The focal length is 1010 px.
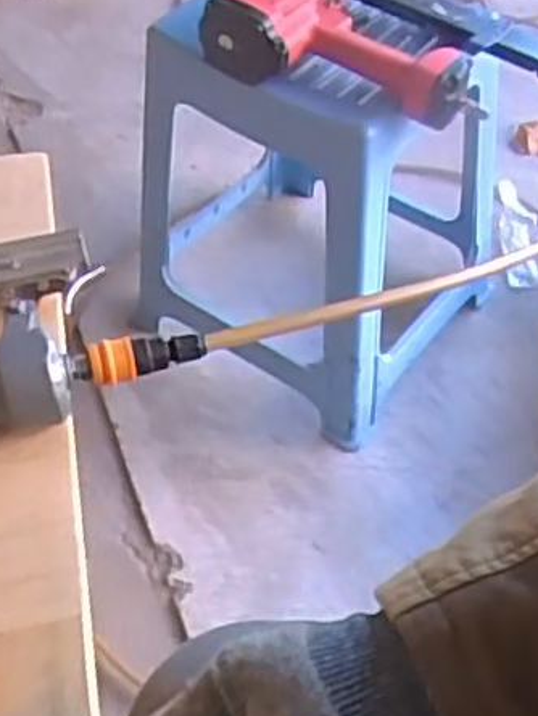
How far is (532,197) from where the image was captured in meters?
1.48

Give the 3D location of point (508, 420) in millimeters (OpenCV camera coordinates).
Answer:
(311, 82, 1292)

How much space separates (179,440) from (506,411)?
0.43 m

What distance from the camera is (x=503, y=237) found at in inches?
55.39

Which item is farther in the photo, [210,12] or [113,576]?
[113,576]

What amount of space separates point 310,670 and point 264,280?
105.6cm

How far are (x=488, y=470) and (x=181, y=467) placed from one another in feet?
1.25

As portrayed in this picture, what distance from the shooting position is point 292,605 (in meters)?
1.16

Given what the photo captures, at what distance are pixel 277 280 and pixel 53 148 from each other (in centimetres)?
42.0

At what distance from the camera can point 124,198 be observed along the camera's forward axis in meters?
1.50

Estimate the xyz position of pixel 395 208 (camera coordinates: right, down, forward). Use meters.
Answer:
(0.172, -0.204, 1.358)

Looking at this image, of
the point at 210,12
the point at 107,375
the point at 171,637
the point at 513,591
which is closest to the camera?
the point at 513,591

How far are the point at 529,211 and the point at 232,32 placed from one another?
0.66 m

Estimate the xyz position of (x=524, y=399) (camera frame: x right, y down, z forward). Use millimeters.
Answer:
(343, 56, 1334)

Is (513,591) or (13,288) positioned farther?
(13,288)

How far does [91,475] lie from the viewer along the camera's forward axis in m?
1.23

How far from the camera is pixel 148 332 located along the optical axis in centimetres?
138.7

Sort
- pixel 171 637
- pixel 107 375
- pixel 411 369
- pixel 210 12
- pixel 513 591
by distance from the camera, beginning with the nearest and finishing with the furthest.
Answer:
1. pixel 513 591
2. pixel 107 375
3. pixel 210 12
4. pixel 171 637
5. pixel 411 369

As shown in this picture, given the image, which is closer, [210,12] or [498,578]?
[498,578]

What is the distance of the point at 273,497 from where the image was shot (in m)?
1.22

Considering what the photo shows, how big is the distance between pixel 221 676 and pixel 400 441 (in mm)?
854

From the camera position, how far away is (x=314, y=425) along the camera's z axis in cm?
125.9

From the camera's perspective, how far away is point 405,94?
949 mm
